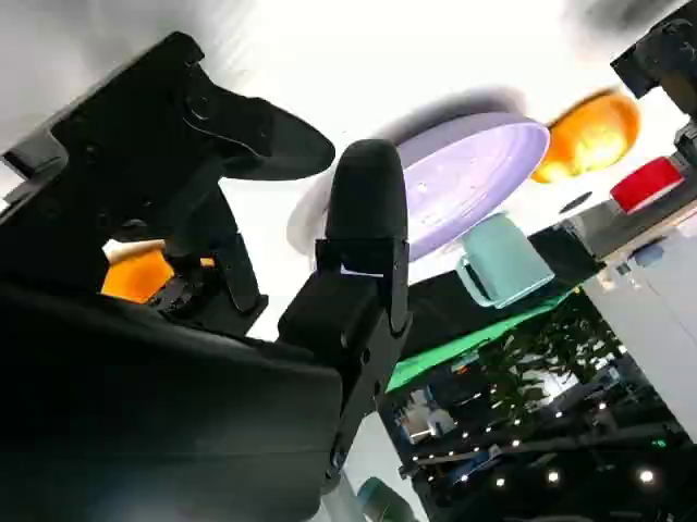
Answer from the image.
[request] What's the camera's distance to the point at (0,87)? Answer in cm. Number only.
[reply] 12.3
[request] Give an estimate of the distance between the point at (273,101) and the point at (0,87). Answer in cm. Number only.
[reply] 9.0
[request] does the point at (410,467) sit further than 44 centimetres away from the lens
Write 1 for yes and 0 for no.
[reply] 1
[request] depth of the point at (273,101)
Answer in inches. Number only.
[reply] 7.0
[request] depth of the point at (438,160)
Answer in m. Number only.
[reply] 0.297
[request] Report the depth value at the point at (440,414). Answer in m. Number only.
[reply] 3.721
